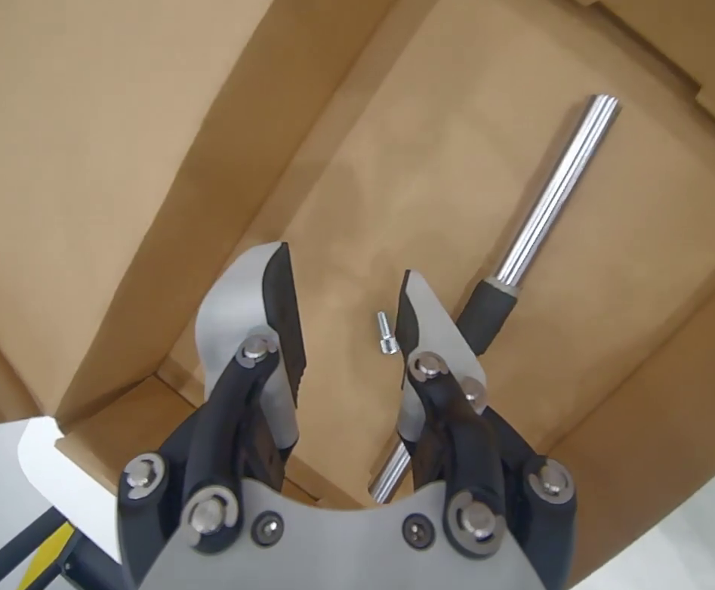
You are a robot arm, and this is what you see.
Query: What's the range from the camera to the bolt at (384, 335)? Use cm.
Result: 19 cm.
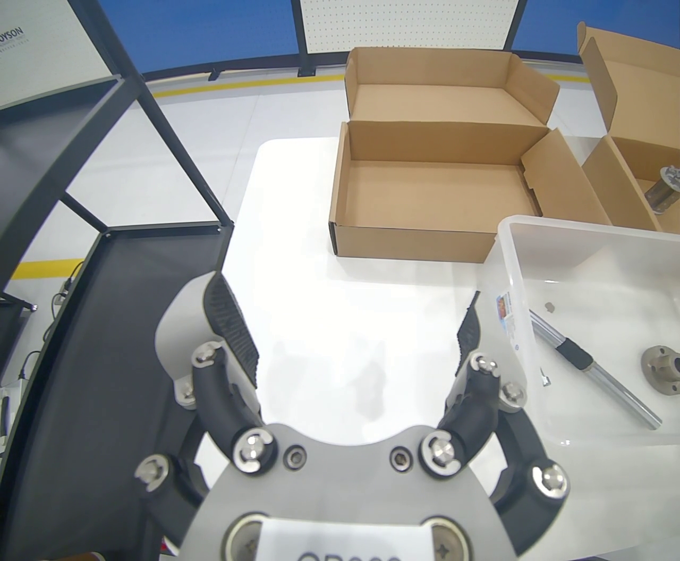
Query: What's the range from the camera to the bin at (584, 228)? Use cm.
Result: 25 cm.
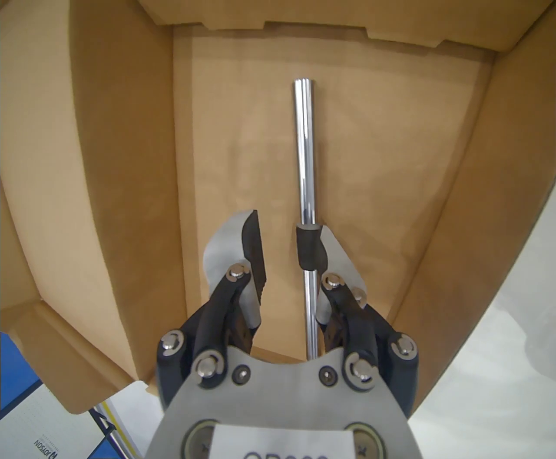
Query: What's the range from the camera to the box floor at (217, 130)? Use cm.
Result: 15 cm.
